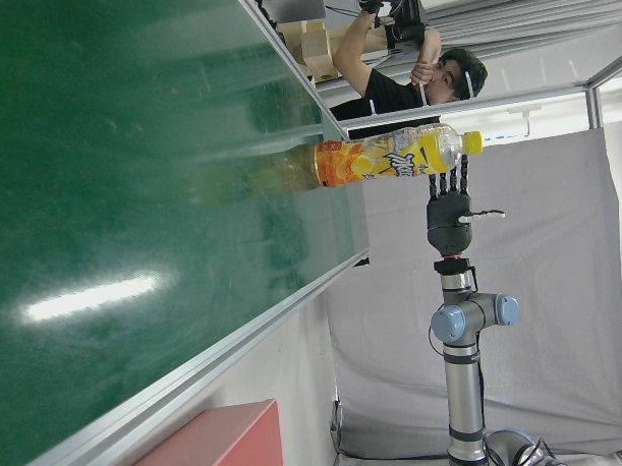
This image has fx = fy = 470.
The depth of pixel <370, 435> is 156.5 centimeters.
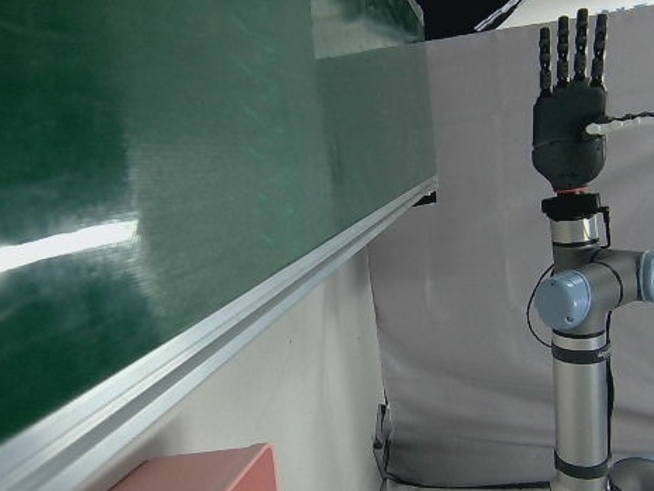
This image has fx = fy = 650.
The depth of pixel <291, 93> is 32.2 centimeters.
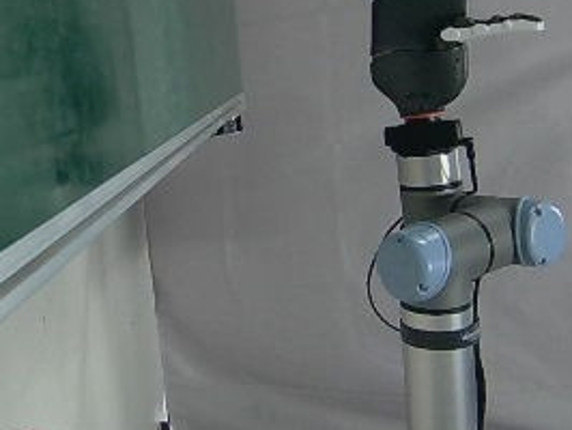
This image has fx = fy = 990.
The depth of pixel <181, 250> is 155.9 centimeters.
